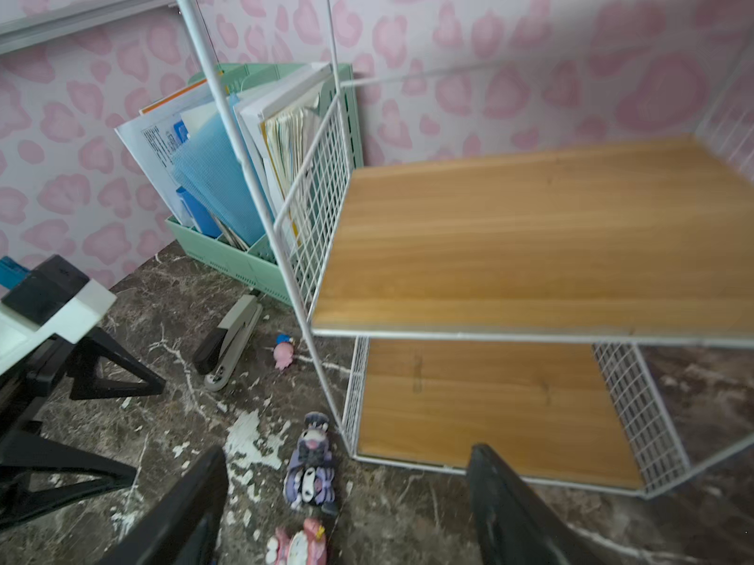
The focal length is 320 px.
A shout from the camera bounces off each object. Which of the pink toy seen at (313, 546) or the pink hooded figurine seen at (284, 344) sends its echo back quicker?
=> the pink toy
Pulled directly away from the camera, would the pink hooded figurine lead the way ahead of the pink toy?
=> yes
